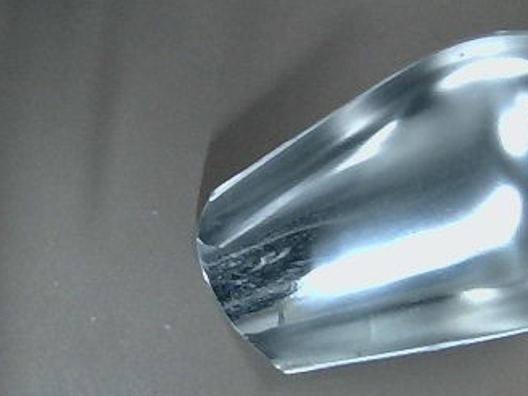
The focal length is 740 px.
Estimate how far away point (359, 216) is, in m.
0.25
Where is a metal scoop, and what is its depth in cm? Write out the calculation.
Position in the image: (480, 195)
Endpoints: (421, 60), (495, 337)
Span in the image = sqrt((495 - 421)**2 + (337 - 60)**2) = 287 px
Physical span ~ 9.7 cm
Depth = focal length * physical span / span in the image = 740 * 9.7 / 287 = 25.0 cm
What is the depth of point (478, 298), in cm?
25.5
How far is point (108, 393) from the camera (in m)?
0.27
